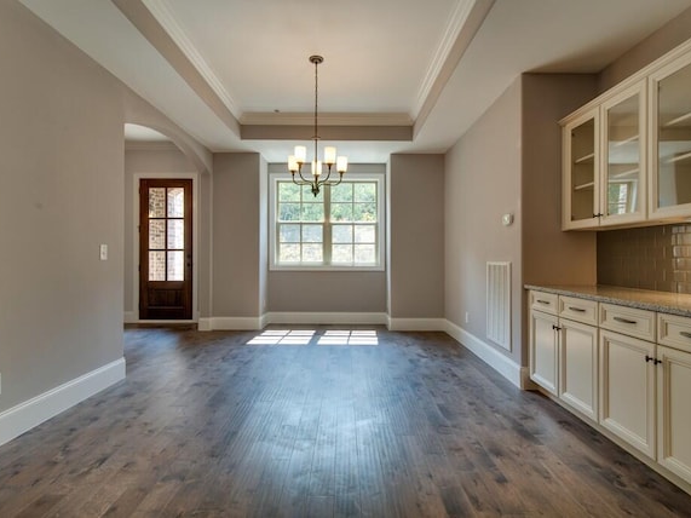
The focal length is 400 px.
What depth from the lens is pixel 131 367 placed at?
4098 millimetres

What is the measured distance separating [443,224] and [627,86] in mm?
3561

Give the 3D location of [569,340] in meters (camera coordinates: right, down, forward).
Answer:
(1.54, 0.56, 2.77)

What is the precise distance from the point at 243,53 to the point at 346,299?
4006mm

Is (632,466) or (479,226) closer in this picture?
(632,466)

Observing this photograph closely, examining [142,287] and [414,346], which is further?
[142,287]

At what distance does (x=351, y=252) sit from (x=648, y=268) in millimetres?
4410

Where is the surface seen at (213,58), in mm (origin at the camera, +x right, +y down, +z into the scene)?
(-1228, -1868, 3794)

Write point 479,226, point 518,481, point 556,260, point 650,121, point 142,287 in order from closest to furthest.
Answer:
point 518,481 → point 650,121 → point 556,260 → point 479,226 → point 142,287

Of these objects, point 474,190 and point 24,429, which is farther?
point 474,190

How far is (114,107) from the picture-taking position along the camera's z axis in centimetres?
355

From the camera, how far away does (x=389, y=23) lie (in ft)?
10.5

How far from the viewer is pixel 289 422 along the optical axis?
8.87 ft

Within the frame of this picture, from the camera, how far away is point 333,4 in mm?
2964

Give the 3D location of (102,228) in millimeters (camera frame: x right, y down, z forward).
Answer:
(-2035, -258, 3415)

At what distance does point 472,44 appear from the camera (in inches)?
115

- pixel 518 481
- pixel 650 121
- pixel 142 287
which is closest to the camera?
pixel 518 481

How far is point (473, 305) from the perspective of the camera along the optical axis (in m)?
4.78

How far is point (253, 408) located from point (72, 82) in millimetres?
2754

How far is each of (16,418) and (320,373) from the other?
2229 mm

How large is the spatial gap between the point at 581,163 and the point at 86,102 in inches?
155

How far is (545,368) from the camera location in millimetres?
3092

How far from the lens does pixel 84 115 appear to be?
125 inches
